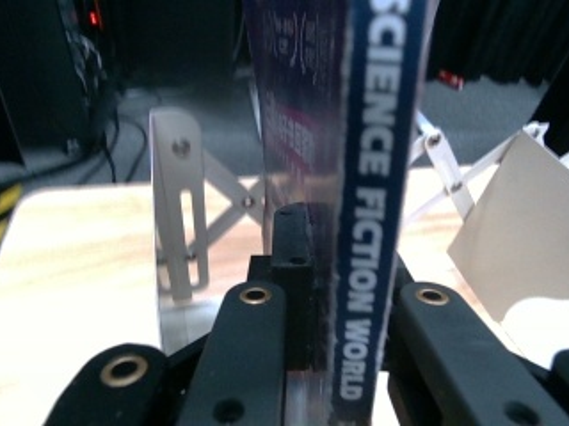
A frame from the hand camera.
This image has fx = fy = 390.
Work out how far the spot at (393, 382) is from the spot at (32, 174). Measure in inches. about 57.8in
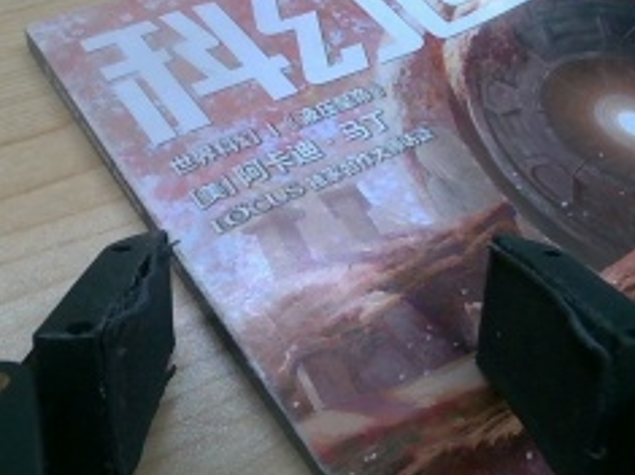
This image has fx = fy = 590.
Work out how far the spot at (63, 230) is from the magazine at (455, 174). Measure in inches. about 3.3in
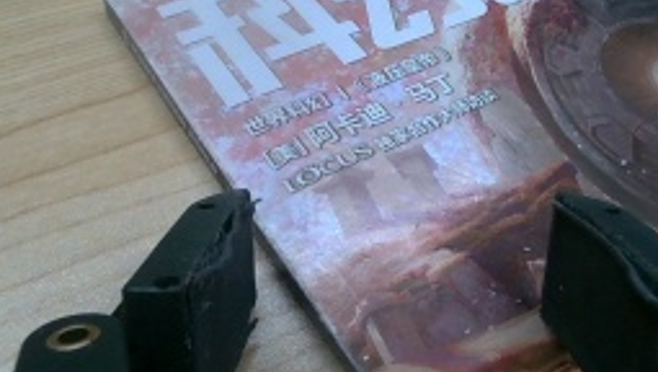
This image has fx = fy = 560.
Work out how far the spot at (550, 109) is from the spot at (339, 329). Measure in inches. about 3.1in
